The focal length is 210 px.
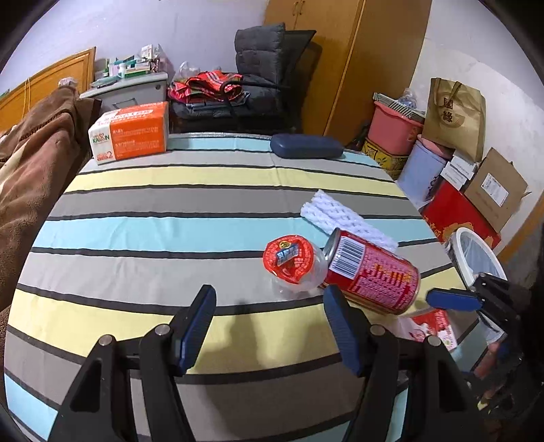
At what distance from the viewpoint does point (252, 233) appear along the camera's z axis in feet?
0.660

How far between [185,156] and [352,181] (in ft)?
0.870

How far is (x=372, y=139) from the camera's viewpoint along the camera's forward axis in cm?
83.7

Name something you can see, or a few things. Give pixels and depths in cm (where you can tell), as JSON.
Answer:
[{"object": "dark blue glasses case", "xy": [306, 146]}, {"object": "brown blanket", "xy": [31, 170]}, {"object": "pink bucket", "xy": [394, 128], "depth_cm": 70.5}, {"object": "orange tissue box", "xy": [131, 134], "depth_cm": 22.9}, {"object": "white-rimmed trash bin", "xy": [476, 255]}, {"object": "red drink can", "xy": [372, 270], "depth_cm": 13.8}]

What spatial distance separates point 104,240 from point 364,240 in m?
0.234

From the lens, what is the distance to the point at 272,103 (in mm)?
720

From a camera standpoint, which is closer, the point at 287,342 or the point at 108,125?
the point at 287,342

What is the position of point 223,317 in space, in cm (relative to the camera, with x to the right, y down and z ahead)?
(-3.3, 6.0, 14.1)

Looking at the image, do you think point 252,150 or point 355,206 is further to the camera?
point 252,150

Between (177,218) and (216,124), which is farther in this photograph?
(216,124)

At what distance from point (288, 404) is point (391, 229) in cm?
24.3

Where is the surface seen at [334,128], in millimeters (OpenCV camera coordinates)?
(283, -463, 792)

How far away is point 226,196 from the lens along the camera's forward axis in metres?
0.231

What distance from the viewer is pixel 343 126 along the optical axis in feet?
2.643

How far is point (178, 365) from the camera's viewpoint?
0.059 meters

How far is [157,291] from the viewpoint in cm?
14.2

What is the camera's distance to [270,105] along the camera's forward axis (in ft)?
2.372
